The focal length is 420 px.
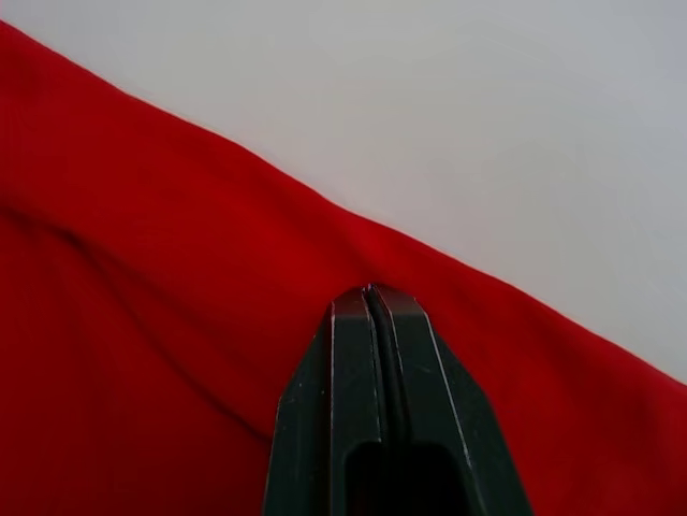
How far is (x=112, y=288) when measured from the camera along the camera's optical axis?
0.094m

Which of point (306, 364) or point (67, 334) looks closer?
point (306, 364)

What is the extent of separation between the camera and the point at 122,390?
0.089 meters

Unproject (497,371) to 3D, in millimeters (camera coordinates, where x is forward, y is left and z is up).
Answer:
(94, -35, -26)

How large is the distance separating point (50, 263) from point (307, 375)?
0.071 metres

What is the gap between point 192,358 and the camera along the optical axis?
0.296 feet

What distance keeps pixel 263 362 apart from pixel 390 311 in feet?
0.109

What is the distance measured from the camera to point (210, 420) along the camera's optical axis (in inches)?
3.49

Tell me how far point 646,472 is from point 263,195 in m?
0.103

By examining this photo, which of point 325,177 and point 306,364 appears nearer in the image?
point 306,364

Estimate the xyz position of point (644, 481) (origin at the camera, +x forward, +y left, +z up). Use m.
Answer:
(0.086, -0.062, -0.047)

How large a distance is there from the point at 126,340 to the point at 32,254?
0.101 ft

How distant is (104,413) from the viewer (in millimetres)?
87

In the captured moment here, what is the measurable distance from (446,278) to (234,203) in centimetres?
5.3

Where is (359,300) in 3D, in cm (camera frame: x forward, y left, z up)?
(8.4, -0.3, -0.9)

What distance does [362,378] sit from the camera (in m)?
0.062

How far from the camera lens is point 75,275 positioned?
0.309 ft

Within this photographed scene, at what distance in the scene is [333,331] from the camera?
0.070 metres

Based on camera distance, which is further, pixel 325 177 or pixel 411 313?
pixel 325 177

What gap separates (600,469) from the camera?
3.43 inches

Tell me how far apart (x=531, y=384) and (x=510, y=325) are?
0.014 m
